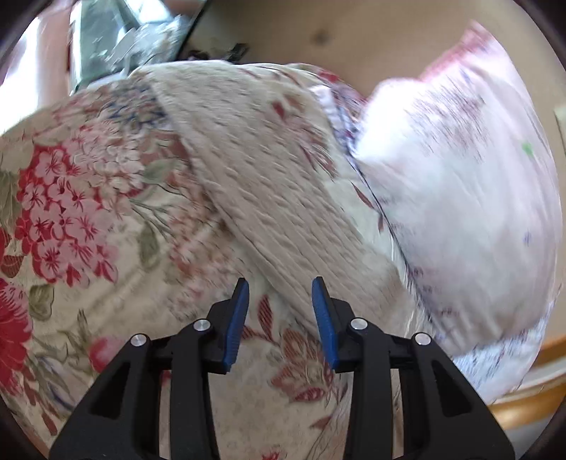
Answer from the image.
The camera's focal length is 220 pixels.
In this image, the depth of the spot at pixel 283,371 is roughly 12.5 centimetres.
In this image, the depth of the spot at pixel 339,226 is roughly 19.7 centimetres.
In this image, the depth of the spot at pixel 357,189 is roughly 24.1 centimetres.
